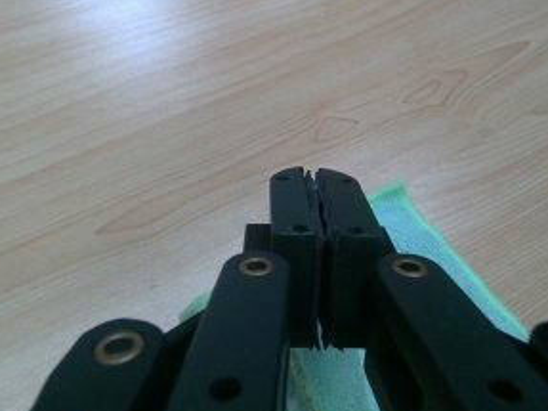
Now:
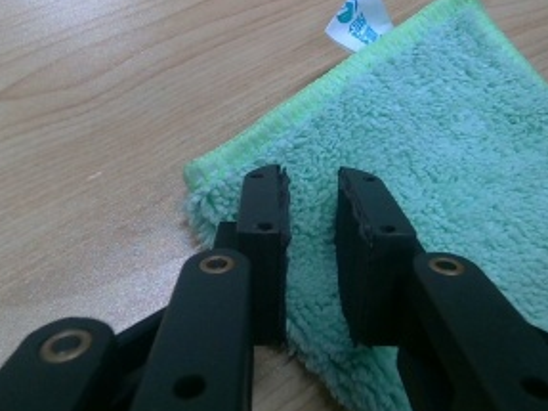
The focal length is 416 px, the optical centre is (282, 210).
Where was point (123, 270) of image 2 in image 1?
hidden
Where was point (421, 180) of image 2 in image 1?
hidden
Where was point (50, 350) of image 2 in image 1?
on the gripper
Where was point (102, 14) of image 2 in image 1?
[165, 175]
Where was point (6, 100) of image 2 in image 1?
[105, 233]
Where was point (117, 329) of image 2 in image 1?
hidden
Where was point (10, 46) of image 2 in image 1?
[109, 197]
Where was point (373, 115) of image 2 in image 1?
hidden
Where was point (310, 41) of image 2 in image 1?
hidden
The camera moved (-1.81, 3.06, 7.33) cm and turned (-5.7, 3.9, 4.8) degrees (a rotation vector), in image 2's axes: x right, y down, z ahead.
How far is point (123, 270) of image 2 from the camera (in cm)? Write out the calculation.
In image 1: hidden, so can't triangulate
Depth ≈ 10.4 cm
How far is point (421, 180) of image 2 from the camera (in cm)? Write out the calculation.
In image 1: hidden, so can't triangulate
Depth ≈ 11.1 cm
